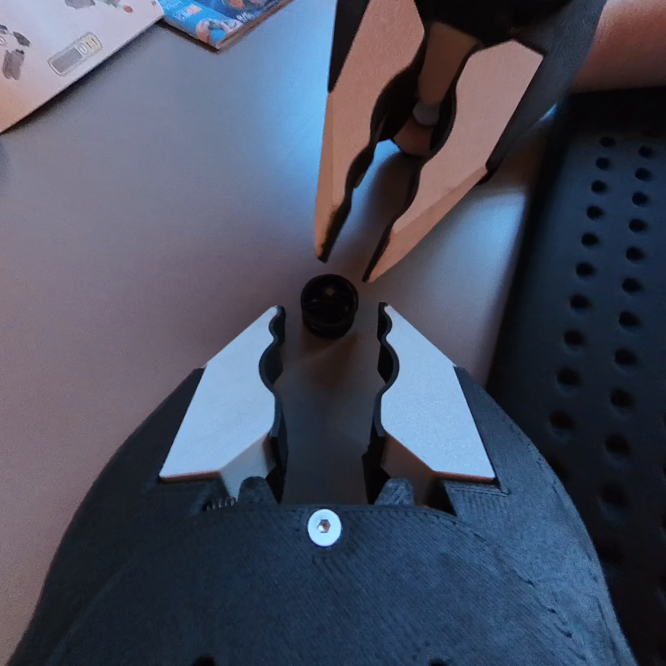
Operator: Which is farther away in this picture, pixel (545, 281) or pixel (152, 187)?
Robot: pixel (152, 187)
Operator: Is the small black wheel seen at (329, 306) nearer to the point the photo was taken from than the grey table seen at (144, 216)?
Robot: Yes.
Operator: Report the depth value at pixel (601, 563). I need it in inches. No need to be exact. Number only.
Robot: 4
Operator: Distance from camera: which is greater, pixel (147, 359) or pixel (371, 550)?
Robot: pixel (147, 359)
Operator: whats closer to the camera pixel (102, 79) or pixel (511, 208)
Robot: pixel (511, 208)
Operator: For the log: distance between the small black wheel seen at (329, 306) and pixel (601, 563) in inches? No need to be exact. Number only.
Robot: 6
